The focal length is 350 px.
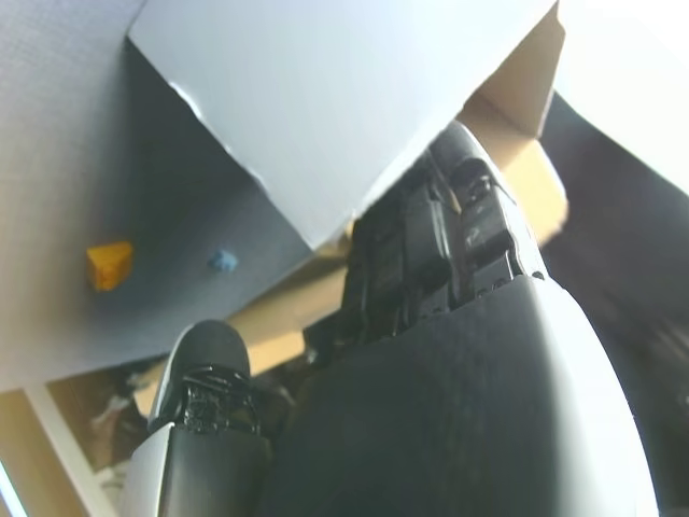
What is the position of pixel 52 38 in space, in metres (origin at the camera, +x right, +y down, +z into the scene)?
(-0.155, -0.116, 0.167)

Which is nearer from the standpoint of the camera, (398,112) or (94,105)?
(398,112)

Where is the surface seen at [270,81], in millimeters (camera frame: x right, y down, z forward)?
(-42, -82, 150)

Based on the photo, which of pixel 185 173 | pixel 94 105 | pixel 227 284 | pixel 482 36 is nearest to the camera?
pixel 482 36

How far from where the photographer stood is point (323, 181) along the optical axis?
0.459ft

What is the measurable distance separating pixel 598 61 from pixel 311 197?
36.8 cm

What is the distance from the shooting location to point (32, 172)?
0.678ft

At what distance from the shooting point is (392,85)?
0.426ft

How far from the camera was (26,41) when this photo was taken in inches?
6.34

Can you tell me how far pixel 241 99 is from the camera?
6.14 inches

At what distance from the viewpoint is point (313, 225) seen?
142 millimetres

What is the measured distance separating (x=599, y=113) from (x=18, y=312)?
589 millimetres

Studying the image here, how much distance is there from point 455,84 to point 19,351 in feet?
1.33

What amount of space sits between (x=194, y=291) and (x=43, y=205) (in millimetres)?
214

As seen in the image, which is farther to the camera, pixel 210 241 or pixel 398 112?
pixel 210 241

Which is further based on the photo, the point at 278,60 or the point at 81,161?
the point at 81,161

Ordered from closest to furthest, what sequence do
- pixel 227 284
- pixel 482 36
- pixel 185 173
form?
pixel 482 36, pixel 185 173, pixel 227 284

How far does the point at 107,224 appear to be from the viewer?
10.72 inches

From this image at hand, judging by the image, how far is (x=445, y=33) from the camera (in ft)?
0.41

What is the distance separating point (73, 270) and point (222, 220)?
0.429 ft

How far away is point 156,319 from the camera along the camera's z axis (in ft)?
1.36

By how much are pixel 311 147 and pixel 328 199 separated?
2.3cm

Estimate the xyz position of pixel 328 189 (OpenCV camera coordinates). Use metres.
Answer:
(-0.016, -0.034, 0.139)
